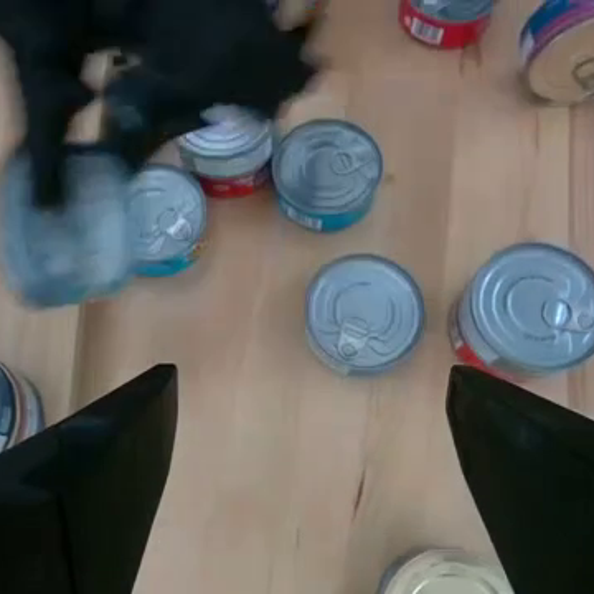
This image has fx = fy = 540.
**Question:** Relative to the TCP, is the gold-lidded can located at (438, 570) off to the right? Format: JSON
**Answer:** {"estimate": true}

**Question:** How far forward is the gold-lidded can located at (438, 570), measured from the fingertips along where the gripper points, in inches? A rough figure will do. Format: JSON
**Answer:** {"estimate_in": 6}

